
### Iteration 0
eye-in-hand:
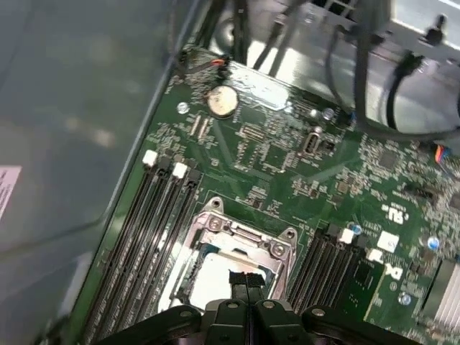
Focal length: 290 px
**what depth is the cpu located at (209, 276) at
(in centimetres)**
19.1 centimeters.


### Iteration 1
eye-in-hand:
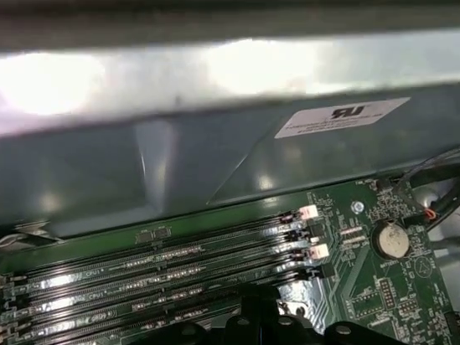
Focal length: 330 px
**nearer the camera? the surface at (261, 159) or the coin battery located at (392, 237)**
The surface at (261, 159).

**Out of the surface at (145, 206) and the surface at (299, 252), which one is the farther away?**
The surface at (299, 252).

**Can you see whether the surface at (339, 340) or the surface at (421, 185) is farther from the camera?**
The surface at (421, 185).

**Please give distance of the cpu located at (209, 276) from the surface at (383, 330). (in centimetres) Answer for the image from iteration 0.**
11.8 centimeters.

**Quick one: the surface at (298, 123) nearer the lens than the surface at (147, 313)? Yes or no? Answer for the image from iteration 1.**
Yes.

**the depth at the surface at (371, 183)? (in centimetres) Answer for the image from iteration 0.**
20.1 centimeters.

